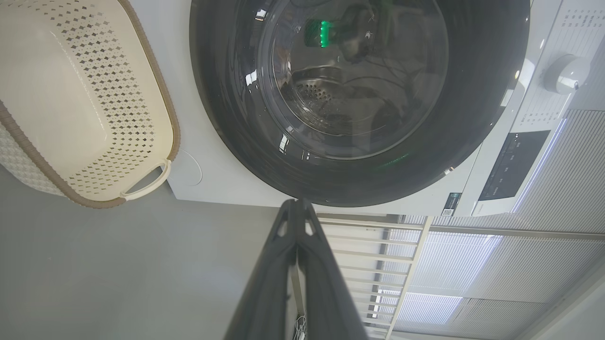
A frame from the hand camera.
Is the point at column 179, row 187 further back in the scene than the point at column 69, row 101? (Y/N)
Y.

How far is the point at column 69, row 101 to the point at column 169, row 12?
238 mm.

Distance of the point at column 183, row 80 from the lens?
389 mm.

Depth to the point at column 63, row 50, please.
337 mm.

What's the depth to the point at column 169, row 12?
331 mm.

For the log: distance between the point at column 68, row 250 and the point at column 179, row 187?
219 mm.

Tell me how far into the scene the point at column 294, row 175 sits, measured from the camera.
426 mm.

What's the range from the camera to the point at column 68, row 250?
375 mm.

